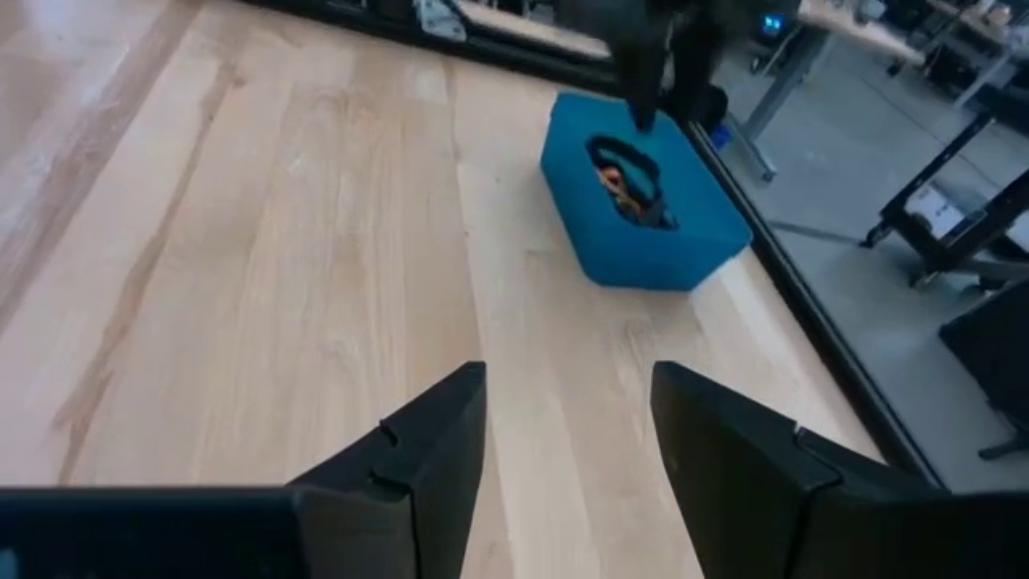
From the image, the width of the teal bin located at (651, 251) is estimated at 0.204m.
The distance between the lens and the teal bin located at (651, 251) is 0.378m.
